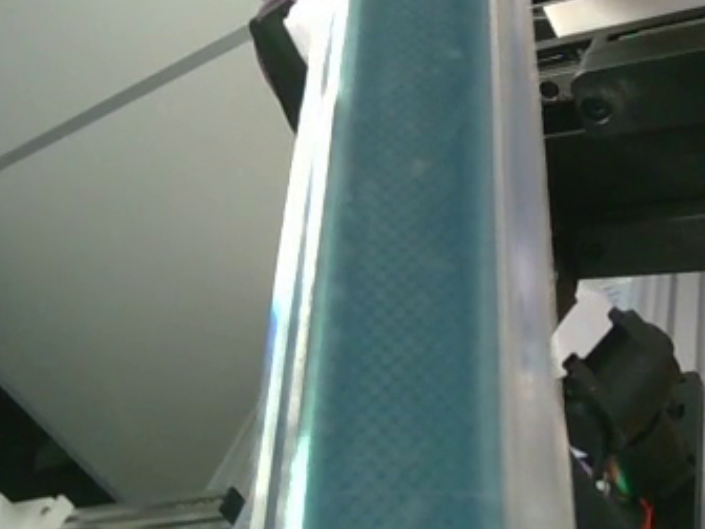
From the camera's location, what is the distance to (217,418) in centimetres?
138.3

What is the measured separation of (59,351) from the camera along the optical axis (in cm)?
142.6

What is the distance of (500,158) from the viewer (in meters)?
0.060

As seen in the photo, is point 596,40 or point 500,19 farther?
point 596,40

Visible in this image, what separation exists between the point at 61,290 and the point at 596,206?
3.993ft

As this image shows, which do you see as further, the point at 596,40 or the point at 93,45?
the point at 93,45

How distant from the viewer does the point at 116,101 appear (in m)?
1.065

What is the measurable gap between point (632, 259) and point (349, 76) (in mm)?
180

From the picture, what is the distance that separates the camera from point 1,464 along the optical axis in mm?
3358

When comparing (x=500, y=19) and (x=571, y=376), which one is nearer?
(x=500, y=19)

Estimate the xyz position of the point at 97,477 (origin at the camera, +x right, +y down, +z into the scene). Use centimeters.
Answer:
(-46.3, 38.8, 162.5)

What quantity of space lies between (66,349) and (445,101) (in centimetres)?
144.0

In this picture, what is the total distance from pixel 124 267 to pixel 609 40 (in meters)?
1.112

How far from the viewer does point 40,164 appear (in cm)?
118.1

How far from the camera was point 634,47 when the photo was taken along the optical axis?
19.3 centimetres

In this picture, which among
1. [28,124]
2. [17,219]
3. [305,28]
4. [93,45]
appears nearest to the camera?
[305,28]

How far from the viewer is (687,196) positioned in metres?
0.210

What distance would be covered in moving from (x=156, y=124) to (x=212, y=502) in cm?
46.3

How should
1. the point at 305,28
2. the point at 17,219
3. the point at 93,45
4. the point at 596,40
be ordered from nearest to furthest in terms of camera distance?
1. the point at 596,40
2. the point at 305,28
3. the point at 93,45
4. the point at 17,219

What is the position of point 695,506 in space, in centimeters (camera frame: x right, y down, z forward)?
(24.3, 17.2, 57.0)

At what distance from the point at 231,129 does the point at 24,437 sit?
9.108 feet

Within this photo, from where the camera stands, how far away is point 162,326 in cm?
129.1

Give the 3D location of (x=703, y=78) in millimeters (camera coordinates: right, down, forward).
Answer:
(82, -43, 181)
